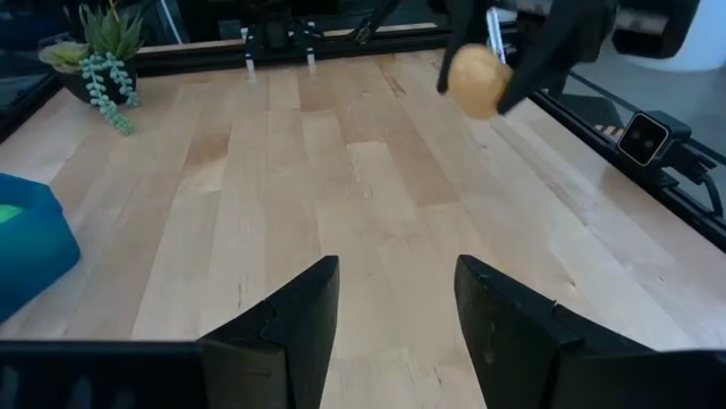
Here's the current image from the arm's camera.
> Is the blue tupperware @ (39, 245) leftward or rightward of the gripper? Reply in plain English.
Should be left.
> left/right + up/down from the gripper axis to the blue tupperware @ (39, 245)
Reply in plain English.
Move 25.7 cm to the left and 6.5 cm down.
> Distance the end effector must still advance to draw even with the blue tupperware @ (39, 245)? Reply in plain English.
Close to 15.0 cm.
